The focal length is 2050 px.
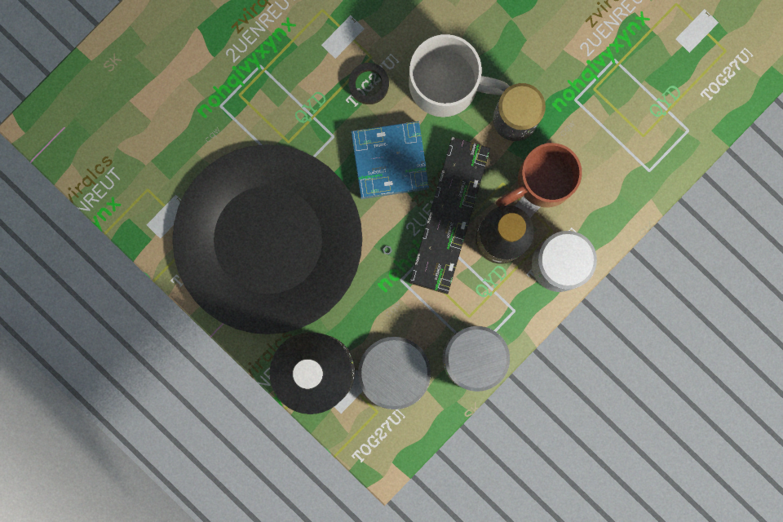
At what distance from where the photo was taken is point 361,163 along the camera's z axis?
2.407 meters

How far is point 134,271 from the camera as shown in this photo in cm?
335.1

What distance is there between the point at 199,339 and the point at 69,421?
0.293m

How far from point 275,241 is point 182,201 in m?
0.119

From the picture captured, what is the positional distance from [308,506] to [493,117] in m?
1.109

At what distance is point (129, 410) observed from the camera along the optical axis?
334.1 cm

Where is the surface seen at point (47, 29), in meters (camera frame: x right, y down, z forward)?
(-0.565, -0.380, 3.368)

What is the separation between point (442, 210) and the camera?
239.8 cm

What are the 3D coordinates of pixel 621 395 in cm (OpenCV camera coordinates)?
(37.4, 21.9, 334.2)

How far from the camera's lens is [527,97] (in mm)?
2308

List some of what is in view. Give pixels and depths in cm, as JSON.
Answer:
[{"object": "can", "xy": [476, 358], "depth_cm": 231.9}, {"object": "mug", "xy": [546, 176], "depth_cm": 243.4}]

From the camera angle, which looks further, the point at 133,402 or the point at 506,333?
the point at 133,402

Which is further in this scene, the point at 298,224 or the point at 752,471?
the point at 752,471

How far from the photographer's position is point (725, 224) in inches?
132.05

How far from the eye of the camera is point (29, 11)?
3.369m

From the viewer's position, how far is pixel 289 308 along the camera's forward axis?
242.1cm

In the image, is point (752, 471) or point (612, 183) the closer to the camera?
point (612, 183)

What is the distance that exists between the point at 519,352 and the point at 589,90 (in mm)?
323
